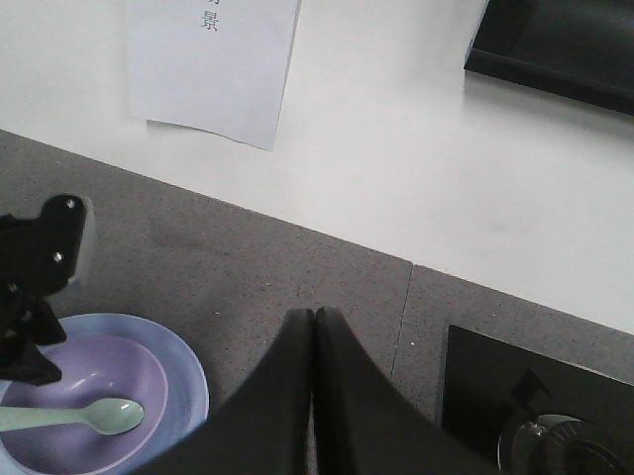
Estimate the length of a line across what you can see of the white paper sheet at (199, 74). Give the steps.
Actual span ≈ 21.3 cm
Opposite edges: (130, 74), (285, 74)
Span in the image = 285 - 130 = 155 px
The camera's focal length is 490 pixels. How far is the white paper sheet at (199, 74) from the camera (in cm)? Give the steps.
Depth = focal length * actual span / span in the image = 490 * 21.3 / 155 = 67.3 cm
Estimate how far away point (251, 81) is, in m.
0.646
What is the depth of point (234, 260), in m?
0.677
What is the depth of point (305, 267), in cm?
69.0
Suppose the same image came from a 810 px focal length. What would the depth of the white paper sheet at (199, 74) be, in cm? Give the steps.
Depth = focal length * actual span / span in the image = 810 * 21.3 / 155 = 111.3 cm
